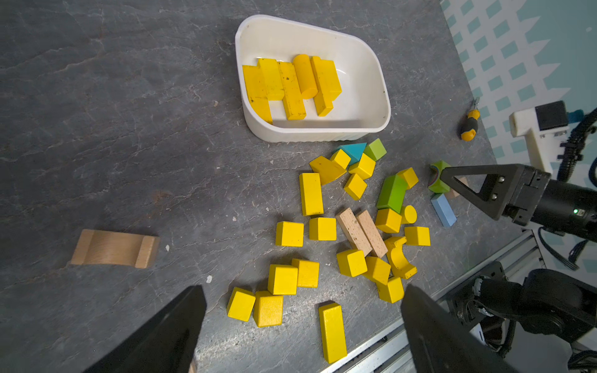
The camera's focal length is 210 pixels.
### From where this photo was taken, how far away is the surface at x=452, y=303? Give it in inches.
15.4in

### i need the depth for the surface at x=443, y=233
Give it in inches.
17.1in

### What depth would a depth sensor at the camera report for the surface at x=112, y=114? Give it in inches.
9.8in

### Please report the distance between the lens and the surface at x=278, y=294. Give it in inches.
10.0in

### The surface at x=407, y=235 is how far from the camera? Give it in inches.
14.9in

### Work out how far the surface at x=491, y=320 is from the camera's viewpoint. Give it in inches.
17.0in

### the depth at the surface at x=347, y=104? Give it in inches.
15.7in

